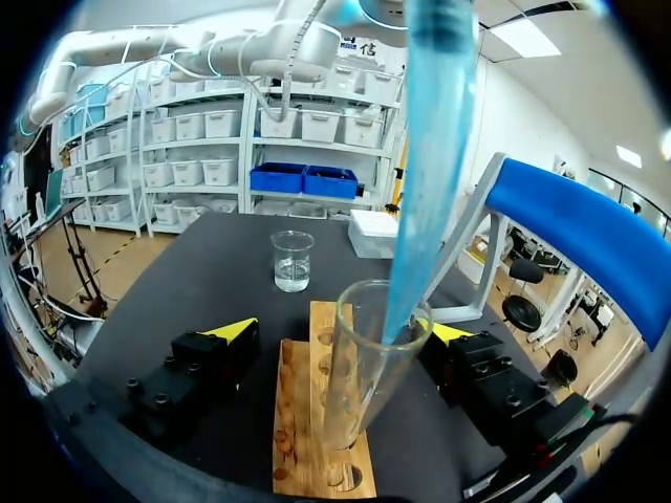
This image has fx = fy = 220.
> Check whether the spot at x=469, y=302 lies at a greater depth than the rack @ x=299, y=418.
yes
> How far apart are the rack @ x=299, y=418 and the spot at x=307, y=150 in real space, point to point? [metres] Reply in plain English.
The vector from the rack @ x=299, y=418 to the spot at x=307, y=150 has a length of 2.18m.
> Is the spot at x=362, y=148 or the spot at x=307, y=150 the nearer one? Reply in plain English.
Checking the spot at x=362, y=148 against the spot at x=307, y=150, the one with less depth is the spot at x=362, y=148.
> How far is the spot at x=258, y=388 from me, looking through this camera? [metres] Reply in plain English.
Seen from the camera, the spot at x=258, y=388 lies at a depth of 0.19m.
